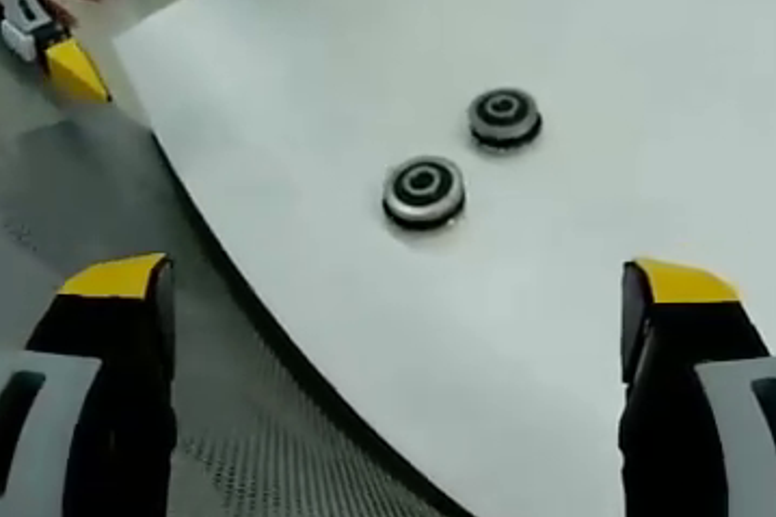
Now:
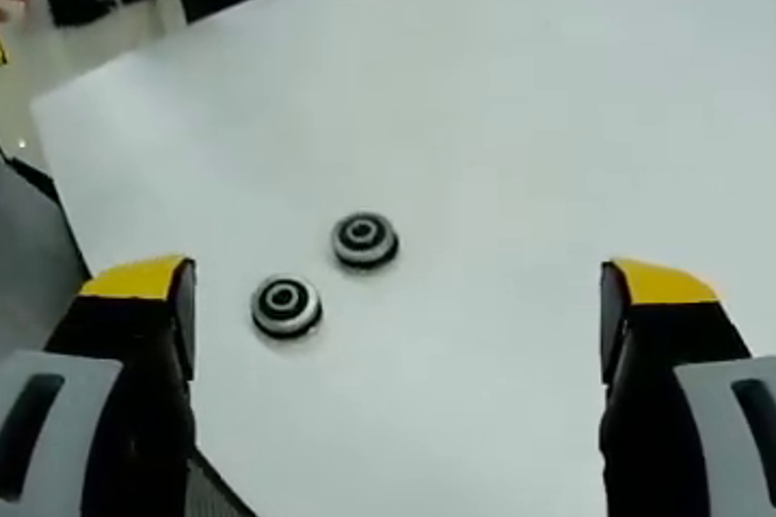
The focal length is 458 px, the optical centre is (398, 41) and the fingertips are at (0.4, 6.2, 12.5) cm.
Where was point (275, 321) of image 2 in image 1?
[413, 208]
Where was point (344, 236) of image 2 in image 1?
[484, 112]
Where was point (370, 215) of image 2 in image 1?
[510, 91]
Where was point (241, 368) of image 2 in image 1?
[370, 269]
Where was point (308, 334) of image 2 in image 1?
[447, 224]
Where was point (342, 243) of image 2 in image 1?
[482, 119]
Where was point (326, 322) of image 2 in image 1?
[468, 210]
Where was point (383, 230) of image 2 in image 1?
[525, 106]
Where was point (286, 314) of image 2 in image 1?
[426, 200]
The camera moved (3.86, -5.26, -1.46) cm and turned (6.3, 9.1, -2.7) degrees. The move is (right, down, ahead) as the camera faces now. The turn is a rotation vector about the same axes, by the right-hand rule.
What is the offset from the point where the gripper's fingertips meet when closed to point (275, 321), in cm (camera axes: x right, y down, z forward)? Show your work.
Same point in image 1: (413, 208)
Lens distortion: too large to triangulate
Depth ≈ 21.8 cm
Right of the camera ≈ -7.0 cm
Down from the camera ≈ 15.9 cm
From the fingertips = (right, down, depth) - fingertips = (-7.0, 15.9, 21.8) - (0.4, 6.2, 12.5) = (-7.4, 9.7, 9.3) cm
Would the fingertips close on that exact spot? no
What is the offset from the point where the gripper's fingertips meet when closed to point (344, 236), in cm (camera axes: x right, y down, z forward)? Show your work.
Same point in image 1: (484, 112)
Lens distortion: too large to triangulate
Depth ≈ 27.5 cm
Right of the camera ≈ -3.5 cm
Down from the camera ≈ 12.6 cm
From the fingertips = (right, down, depth) - fingertips = (-3.5, 12.6, 27.5) - (0.4, 6.2, 12.5) = (-3.9, 6.4, 15.0) cm
Would the fingertips close on that exact spot? no
